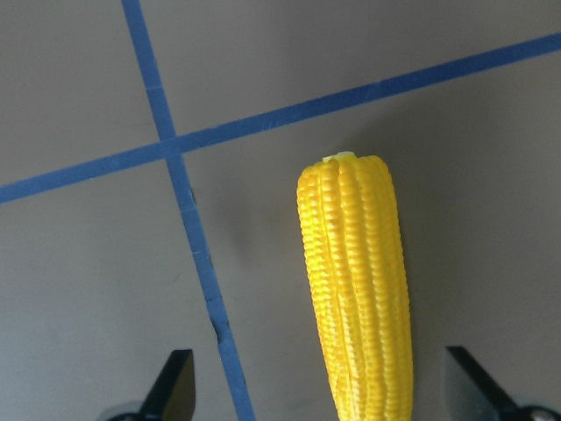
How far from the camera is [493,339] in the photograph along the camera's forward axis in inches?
9.53

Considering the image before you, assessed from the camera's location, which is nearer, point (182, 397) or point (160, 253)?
point (182, 397)

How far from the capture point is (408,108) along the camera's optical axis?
0.754 feet

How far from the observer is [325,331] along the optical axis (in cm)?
21.4

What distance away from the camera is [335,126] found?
231 mm

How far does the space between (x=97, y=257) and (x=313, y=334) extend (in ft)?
0.443

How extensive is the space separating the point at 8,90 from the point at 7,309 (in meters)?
0.127

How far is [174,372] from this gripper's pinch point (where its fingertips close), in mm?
57

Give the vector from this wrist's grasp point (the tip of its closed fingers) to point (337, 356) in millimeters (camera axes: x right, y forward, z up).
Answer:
(16, 50, -18)

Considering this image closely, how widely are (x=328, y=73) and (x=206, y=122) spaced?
74mm

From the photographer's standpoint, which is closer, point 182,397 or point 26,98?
point 182,397

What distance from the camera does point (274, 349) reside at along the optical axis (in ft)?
0.795

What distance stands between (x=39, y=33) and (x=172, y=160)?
0.102 m

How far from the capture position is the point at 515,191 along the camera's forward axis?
0.234 m

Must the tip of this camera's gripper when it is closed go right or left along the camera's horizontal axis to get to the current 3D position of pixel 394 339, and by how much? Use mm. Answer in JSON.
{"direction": "right", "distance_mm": 44}

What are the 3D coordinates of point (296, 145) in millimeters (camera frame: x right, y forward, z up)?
(7, 232, 37)

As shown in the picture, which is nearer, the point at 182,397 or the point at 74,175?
the point at 182,397

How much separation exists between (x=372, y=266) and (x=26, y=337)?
207mm

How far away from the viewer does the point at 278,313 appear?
0.241 m

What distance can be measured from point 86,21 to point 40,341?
0.188 m

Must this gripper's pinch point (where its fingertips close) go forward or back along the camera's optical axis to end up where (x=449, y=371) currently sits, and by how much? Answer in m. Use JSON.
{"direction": "back", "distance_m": 0.022}

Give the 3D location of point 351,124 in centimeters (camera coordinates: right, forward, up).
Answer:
(3.8, 23.1, 4.8)

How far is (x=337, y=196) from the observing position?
0.638 feet

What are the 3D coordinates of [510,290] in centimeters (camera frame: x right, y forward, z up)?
(13.4, 23.9, -4.8)

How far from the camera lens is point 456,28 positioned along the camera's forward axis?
0.226 meters
